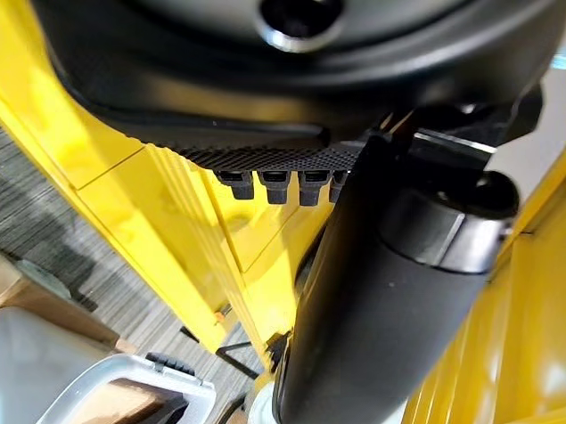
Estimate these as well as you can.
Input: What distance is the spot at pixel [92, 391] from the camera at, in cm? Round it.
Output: The spot at pixel [92, 391] lies at roughly 35 cm from the camera.
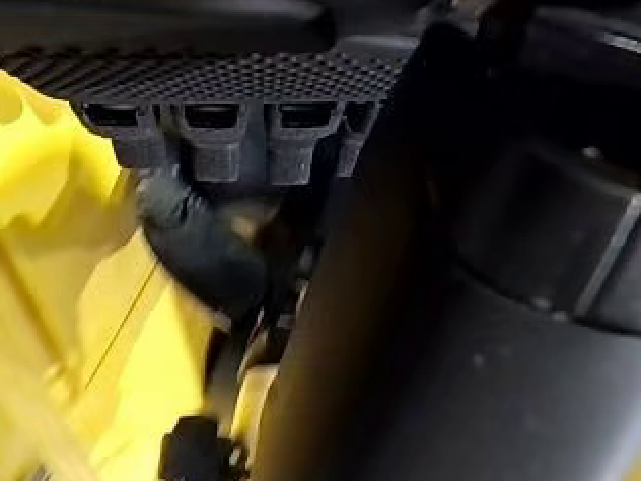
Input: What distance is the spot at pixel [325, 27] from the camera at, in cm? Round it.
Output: The spot at pixel [325, 27] lies at roughly 6 cm from the camera.
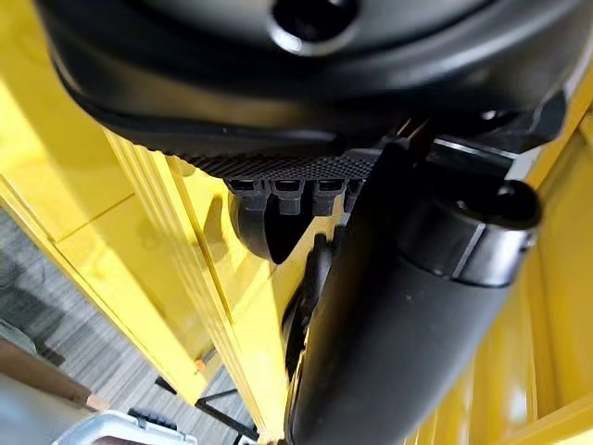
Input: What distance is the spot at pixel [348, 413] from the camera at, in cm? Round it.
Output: The spot at pixel [348, 413] lies at roughly 9 cm from the camera.
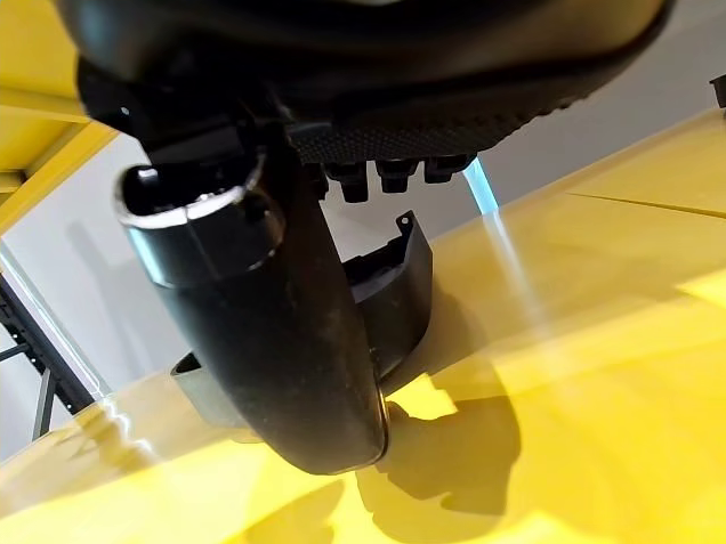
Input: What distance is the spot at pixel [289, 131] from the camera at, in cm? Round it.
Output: The spot at pixel [289, 131] lies at roughly 6 cm from the camera.
